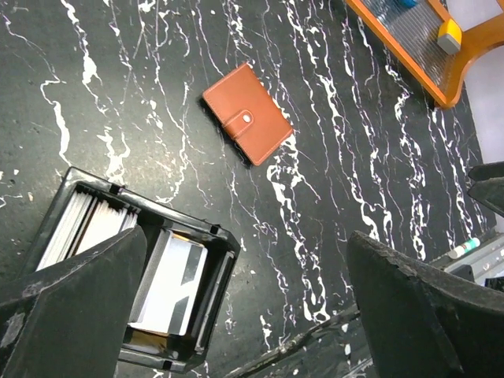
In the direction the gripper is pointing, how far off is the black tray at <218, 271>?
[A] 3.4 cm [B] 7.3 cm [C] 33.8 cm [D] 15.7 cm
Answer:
[B]
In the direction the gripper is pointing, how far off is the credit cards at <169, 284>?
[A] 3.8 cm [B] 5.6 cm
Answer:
[B]
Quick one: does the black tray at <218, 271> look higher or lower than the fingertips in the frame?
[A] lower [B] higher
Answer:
[A]
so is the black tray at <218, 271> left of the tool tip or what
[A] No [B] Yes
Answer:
[B]
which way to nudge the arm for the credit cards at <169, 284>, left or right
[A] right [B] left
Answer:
[B]
